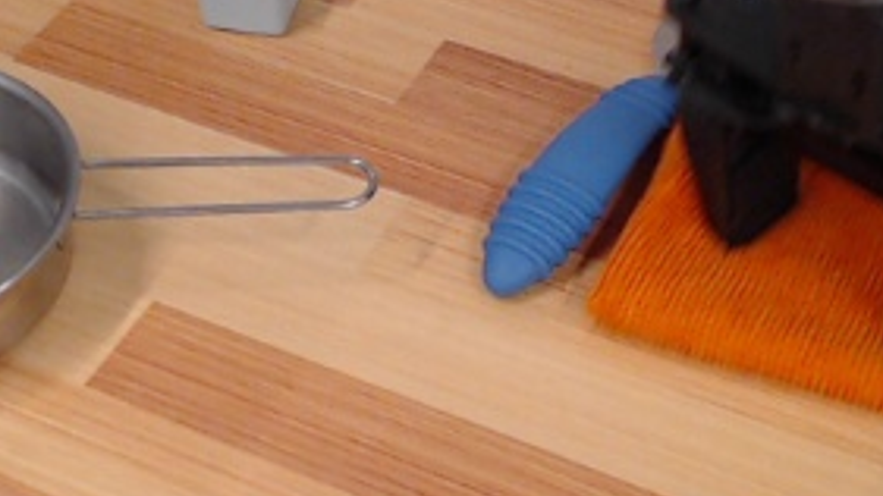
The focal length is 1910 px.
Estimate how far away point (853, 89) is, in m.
0.399
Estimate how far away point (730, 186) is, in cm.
45.5
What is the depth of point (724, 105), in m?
0.441
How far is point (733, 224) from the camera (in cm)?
46.6
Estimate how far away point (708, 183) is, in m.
0.459
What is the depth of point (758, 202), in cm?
47.0
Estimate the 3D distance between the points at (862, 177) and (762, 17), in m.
0.043
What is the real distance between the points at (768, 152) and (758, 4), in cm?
4.1
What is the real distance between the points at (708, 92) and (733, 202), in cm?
3.2
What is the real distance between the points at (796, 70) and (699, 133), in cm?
4.2
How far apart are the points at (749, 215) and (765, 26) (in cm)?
5.7
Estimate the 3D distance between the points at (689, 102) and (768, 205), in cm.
4.7
